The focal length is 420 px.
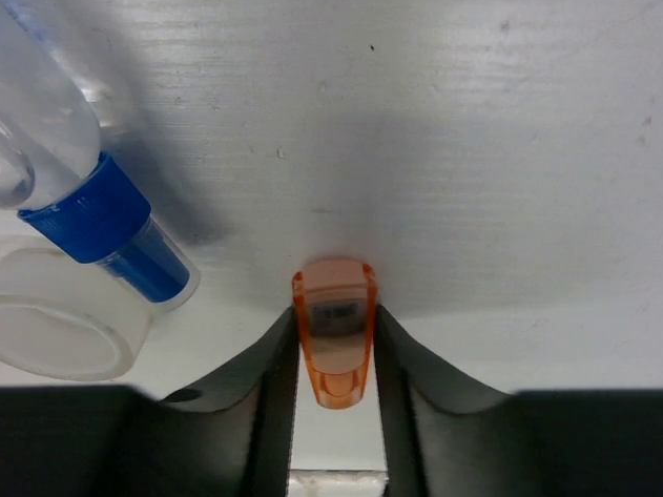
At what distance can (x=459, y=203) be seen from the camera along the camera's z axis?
11.5 cm

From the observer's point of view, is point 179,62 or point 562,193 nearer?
point 179,62

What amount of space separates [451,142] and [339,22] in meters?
0.04

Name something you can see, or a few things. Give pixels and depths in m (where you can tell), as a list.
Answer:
- clear tape ring (55, 326)
- orange eraser (333, 347): 0.135 m
- blue-capped tube (70, 173): 0.085 m

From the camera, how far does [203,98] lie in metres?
0.10

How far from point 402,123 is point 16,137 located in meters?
0.08

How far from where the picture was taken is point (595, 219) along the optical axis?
118mm

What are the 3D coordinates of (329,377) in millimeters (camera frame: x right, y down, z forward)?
(-1, 45, 144)

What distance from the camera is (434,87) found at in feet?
0.31

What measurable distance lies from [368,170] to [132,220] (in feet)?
0.19

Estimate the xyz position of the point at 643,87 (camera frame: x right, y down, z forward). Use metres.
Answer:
(0.071, -0.037, 0.092)

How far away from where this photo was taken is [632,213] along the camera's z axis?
11.6 centimetres

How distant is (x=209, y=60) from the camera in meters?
0.09

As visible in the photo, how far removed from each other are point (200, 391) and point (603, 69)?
10.7cm

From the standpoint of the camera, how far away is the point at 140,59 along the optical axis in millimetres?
91

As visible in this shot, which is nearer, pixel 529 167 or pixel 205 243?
pixel 529 167

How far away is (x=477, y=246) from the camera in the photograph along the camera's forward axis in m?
0.13

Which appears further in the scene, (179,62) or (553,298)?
(553,298)
